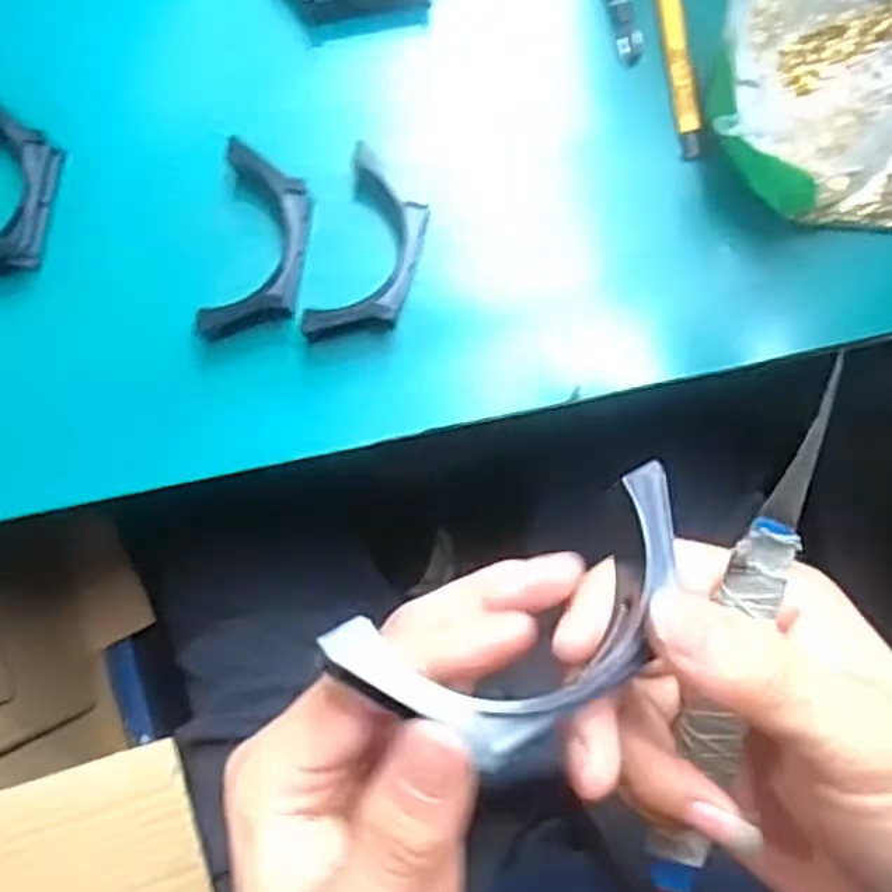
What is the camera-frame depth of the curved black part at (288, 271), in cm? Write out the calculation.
Edges: (245, 142), (210, 341)
Actual span across the view ≈ 9.4 cm
Span in pixels = √((245 − 210)² + (341 − 142)²) = 202 px
Focal length ≈ 840 px
Depth = focal length × actual span / span in pixels = 840 × 9.4 / 202 = 39.1 cm
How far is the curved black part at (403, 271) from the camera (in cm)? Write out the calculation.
Edges: (369, 148), (309, 342)
Actual span across the view ≈ 9.4 cm
Span in pixels = √((369 − 309)² + (342 − 148)²) = 203 px
Depth = focal length × actual span / span in pixels = 840 × 9.4 / 203 = 38.9 cm
